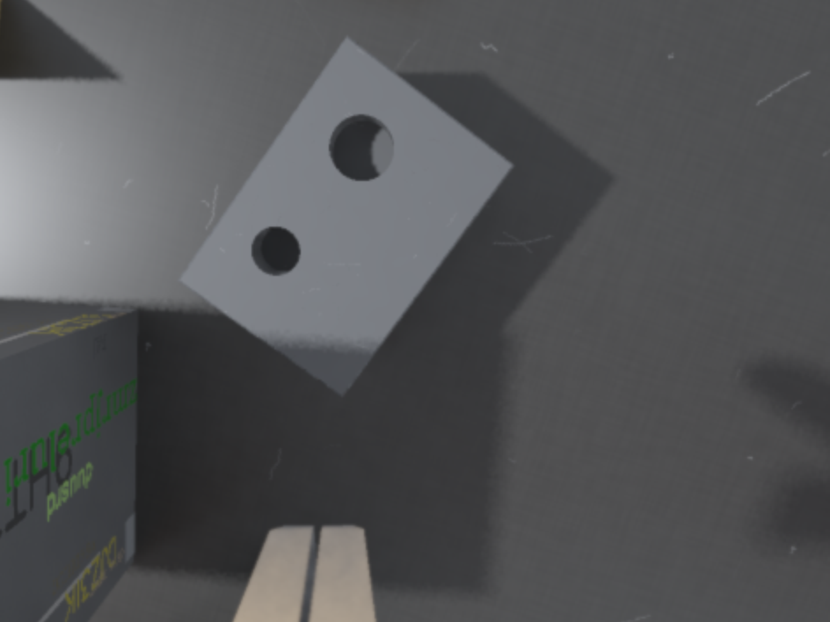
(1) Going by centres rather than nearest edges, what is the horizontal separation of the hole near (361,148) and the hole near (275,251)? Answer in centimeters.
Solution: 3 cm
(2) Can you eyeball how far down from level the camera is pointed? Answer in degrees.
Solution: 83 degrees
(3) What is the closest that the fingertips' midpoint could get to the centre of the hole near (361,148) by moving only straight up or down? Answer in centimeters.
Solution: 5 cm
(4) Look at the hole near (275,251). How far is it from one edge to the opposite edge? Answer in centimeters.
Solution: 1 cm
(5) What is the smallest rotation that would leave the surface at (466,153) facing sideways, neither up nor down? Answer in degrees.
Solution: 90 degrees
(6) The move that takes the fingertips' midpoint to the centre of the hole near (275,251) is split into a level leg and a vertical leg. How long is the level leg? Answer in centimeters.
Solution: 4 cm
